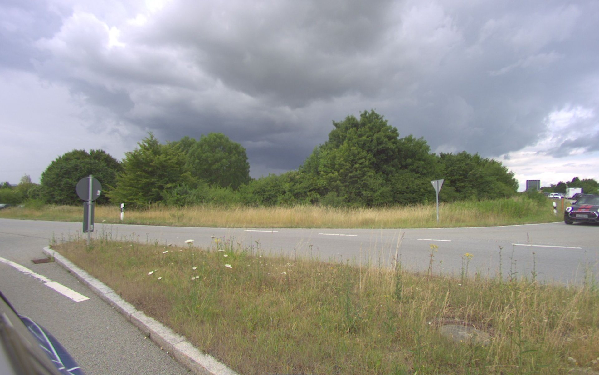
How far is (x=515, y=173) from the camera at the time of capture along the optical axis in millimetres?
35520

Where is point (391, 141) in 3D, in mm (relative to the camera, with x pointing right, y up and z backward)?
(9344, 4261, -30059)

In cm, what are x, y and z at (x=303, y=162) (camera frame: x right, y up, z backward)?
(82, 240, -3128)

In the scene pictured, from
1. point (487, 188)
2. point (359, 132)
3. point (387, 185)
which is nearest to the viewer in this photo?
point (387, 185)

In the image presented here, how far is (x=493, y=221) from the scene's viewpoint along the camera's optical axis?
17.9 m

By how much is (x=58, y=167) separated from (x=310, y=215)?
118 feet

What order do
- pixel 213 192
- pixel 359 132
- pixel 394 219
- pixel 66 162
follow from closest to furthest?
pixel 394 219 < pixel 213 192 < pixel 359 132 < pixel 66 162

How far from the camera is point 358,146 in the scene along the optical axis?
29.4m

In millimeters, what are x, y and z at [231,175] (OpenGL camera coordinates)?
(-6688, 1101, -32694)

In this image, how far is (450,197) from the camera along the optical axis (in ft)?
98.2

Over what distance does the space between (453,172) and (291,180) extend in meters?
18.8

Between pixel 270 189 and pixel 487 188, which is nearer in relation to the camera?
pixel 270 189

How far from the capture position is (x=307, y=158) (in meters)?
31.3

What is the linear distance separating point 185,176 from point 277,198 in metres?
8.07

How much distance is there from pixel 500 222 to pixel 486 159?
3424 cm

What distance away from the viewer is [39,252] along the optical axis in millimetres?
7454

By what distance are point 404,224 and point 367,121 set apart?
1944 cm

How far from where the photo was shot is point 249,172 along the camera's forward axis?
3625 centimetres

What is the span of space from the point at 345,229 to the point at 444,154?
2757cm

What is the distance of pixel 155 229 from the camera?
13841mm

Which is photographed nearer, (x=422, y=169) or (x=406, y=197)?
(x=406, y=197)

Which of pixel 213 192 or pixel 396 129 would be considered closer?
pixel 213 192

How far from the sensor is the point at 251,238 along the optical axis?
1020 cm
